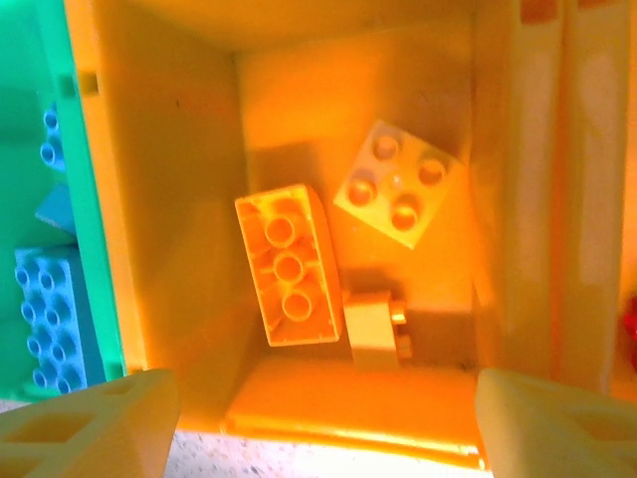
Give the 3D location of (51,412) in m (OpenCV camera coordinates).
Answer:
(-0.049, 0.031, 0.070)

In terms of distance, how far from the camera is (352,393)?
162 mm

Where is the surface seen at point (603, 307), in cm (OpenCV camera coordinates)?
(5.9, 1.3, 8.1)

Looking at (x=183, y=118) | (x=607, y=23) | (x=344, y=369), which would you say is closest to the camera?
(x=607, y=23)

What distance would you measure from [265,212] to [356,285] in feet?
0.17

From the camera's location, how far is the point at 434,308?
0.17 metres

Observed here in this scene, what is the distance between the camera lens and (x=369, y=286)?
0.573 ft

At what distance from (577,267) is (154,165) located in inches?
4.73

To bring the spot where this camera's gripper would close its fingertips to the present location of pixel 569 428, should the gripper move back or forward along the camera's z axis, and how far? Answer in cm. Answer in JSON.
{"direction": "back", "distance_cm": 3.0}

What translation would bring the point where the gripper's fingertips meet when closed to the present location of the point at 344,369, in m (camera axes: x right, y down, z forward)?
(0.010, 0.023, 0.083)

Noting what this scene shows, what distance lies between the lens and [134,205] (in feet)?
0.38

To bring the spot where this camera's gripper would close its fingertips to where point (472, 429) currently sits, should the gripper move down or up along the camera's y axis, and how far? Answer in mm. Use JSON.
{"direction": "down", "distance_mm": 31}

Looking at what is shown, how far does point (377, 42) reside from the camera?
0.15 m

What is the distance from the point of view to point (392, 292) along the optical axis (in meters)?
0.17

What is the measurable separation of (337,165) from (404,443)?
0.11 meters

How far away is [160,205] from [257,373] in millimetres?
94

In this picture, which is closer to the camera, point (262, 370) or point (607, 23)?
point (607, 23)

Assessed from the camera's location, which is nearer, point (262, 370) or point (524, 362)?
point (524, 362)

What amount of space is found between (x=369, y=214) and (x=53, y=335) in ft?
0.48

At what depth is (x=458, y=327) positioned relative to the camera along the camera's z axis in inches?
6.54

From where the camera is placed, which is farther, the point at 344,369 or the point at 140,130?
the point at 344,369

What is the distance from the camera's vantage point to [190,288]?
14.2cm

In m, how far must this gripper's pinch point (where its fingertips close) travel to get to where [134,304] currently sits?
0.06

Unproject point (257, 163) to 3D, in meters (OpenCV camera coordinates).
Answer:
(-0.029, -0.036, 0.178)

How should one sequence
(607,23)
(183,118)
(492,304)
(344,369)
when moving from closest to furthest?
(607,23) < (492,304) < (183,118) < (344,369)

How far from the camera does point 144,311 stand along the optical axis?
0.12m

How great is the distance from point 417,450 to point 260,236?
100 mm
